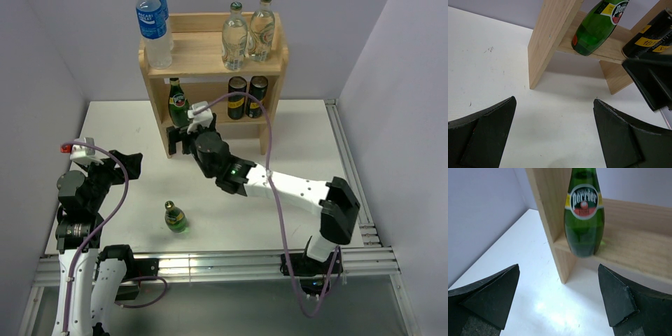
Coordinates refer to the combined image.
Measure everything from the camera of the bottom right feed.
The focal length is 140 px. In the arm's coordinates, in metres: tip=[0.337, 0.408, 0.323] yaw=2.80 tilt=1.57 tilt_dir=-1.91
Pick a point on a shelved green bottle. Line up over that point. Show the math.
Shelved green bottle: pixel (584, 217)
Going straight down, the gripper lands at: (578, 326)
Gap right in the image ~ 0.034 m
Gap up in the image ~ 0.078 m
Image right, in the arm's axes = (cos(yaw), sin(yaw)) = (cos(2.80), sin(2.80)) = (-0.942, 0.335)
Image up, in the arm's axes = (-sin(yaw), cos(yaw)) = (-0.335, -0.942)
Move = gap right * image right + gap up * image up = 0.034 * (-0.942, 0.335) + 0.078 * (-0.335, -0.942) = (-0.058, -0.062) m
New position = tip + move = (0.337, 0.408) + (-0.058, -0.062) = (0.279, 0.346) m
Length of the move = sqrt((-0.058)**2 + (-0.062)**2) = 0.085 m
Already lined up (within 0.02 m)? 0.085 >= 0.02, so no
